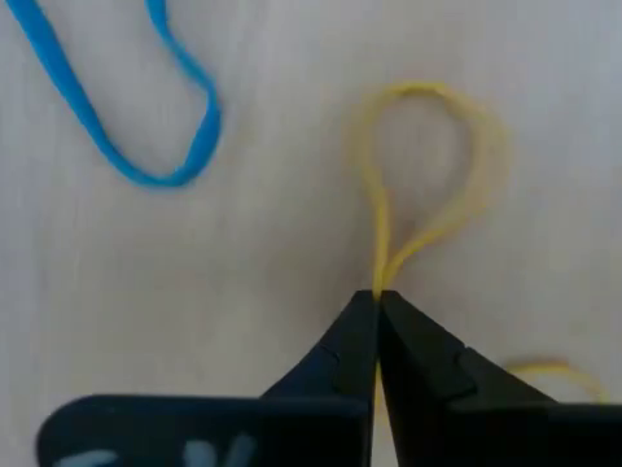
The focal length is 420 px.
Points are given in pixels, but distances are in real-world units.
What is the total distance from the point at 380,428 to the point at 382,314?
42 mm

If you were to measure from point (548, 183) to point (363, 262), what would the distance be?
5.1 centimetres

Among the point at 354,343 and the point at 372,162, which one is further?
the point at 372,162

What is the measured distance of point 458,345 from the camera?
0.240ft

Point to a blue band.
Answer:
(82, 104)

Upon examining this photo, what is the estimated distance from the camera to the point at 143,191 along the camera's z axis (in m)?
0.106

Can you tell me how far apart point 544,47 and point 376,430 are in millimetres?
107

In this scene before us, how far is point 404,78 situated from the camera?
10.1 centimetres

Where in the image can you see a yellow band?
[425, 182]

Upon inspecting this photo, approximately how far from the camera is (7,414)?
0.114 m

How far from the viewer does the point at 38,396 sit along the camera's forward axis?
4.45 inches

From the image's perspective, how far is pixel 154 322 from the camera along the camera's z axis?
11.0 cm

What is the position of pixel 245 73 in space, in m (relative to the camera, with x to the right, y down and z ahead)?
(-0.016, -0.038, 0.102)

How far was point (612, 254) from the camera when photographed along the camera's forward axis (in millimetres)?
107

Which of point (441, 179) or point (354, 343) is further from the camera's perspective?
point (441, 179)

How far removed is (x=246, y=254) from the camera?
107 mm

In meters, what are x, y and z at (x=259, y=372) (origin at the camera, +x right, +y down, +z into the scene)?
(-0.014, 0.037, 0.112)

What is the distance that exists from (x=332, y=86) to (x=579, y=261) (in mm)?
78
